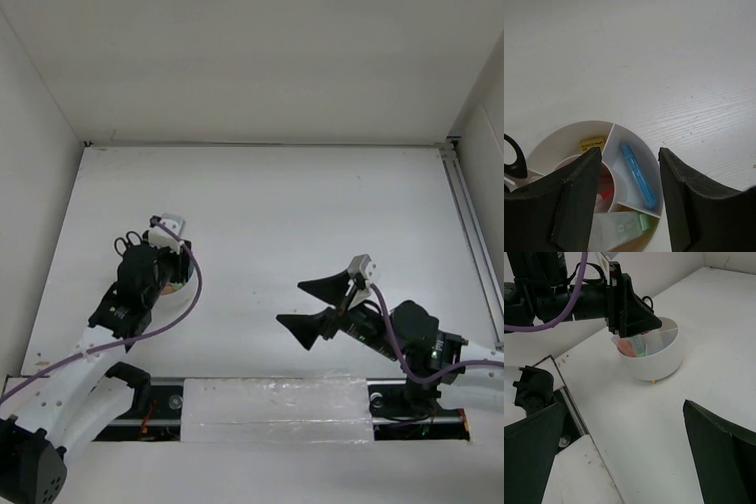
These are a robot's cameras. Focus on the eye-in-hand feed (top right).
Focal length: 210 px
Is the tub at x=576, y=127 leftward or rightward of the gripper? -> The answer is left.
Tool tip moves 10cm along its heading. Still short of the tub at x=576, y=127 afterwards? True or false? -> false
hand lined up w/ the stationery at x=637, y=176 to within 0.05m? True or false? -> false
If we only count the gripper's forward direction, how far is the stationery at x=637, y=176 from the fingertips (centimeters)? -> Looks like 1.4cm.
